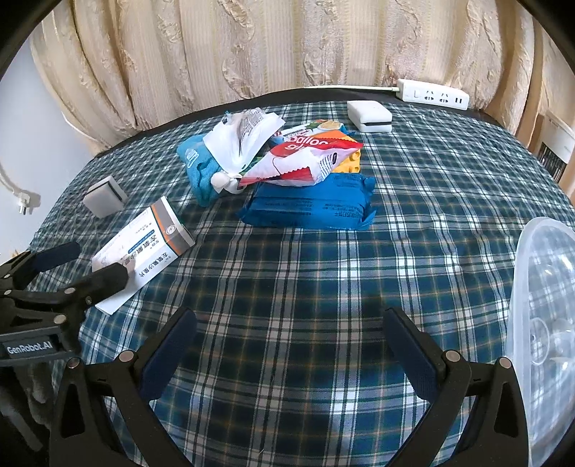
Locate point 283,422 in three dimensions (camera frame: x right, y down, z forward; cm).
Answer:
(-0.2, 9.6, 8.3)

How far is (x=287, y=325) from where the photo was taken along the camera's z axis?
119 millimetres

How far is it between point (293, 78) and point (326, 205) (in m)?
0.384

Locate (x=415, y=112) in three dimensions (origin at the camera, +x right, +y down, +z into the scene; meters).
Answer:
(0.219, -0.211, 0.296)

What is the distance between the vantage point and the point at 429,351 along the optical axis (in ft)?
0.202

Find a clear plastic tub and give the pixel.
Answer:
[544,323]

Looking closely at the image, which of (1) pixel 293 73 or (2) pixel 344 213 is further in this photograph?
(1) pixel 293 73

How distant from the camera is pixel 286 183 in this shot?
14.8 cm

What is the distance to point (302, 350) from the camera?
4.26 inches

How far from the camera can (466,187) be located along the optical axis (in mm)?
168

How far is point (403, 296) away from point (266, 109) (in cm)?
37.3

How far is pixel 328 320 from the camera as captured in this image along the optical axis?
117 mm

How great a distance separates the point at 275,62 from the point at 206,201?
355 millimetres

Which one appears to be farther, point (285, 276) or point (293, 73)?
point (293, 73)

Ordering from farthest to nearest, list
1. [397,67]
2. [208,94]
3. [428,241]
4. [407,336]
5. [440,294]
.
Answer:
[208,94]
[397,67]
[428,241]
[440,294]
[407,336]

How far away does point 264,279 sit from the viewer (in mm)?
140

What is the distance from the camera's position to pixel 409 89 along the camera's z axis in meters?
0.322

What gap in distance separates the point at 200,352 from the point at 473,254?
20.1cm
